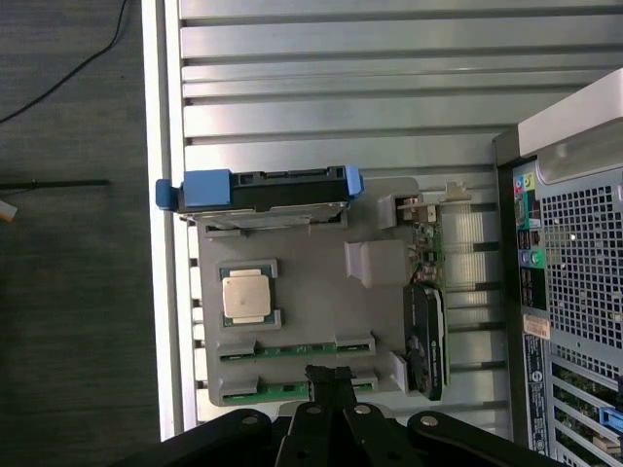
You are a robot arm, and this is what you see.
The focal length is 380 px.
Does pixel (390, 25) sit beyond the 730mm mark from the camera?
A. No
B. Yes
A. No
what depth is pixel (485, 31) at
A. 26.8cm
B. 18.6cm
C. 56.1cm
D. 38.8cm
D. 38.8cm
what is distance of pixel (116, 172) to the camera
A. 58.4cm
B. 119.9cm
B. 119.9cm
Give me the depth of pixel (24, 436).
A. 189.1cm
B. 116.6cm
B. 116.6cm
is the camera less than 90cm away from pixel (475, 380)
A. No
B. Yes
B. Yes
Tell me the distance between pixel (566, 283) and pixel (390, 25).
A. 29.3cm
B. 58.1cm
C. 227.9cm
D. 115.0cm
A. 29.3cm
